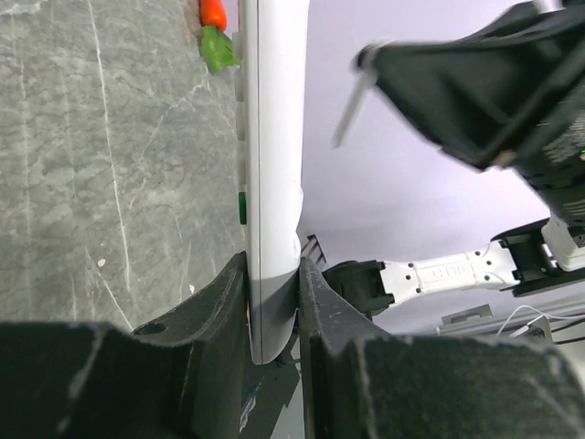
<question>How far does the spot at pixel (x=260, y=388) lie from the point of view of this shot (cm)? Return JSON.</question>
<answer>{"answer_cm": 41.0}</answer>
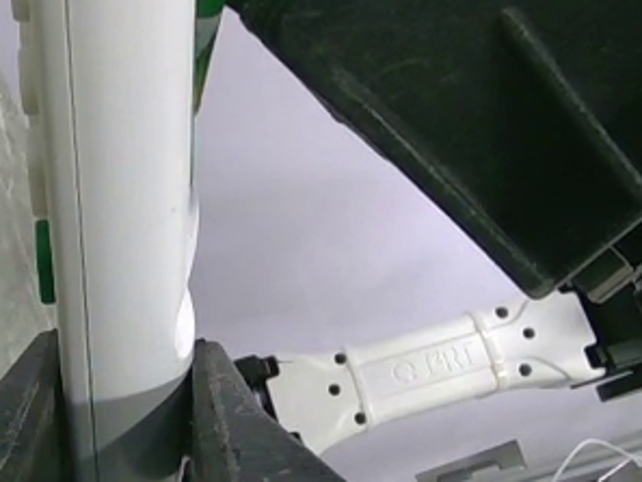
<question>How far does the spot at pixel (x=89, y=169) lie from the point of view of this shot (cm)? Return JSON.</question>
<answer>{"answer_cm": 9.3}</answer>
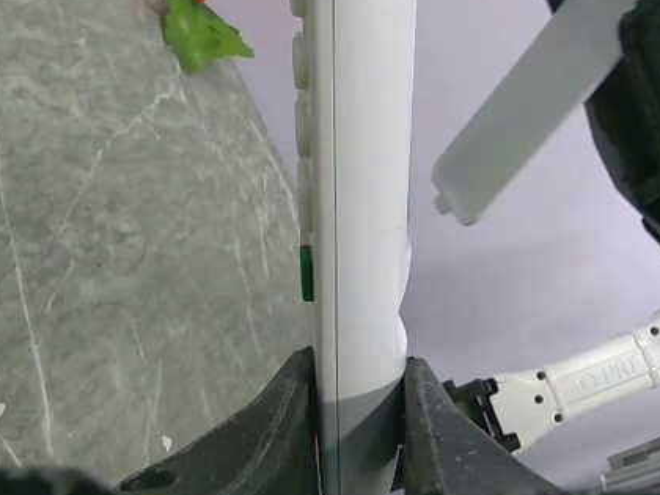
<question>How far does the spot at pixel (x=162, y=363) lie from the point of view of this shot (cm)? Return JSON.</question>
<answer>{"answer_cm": 39.9}</answer>
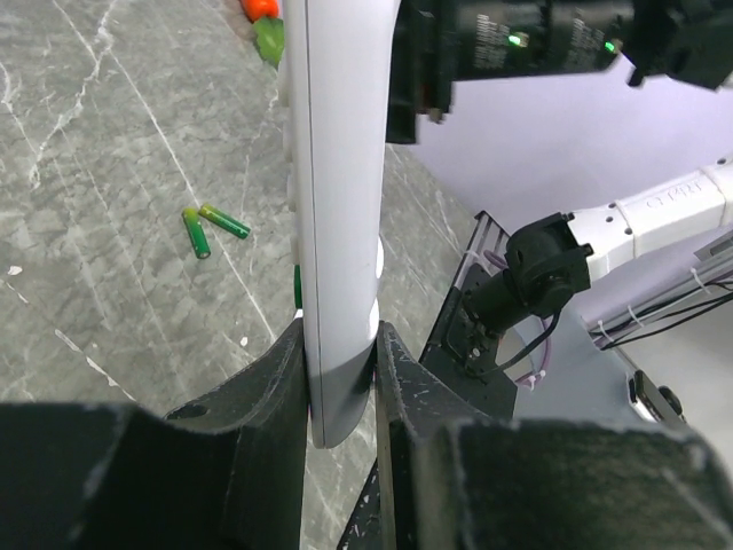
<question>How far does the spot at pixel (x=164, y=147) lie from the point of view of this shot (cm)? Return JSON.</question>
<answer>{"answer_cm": 38.5}</answer>
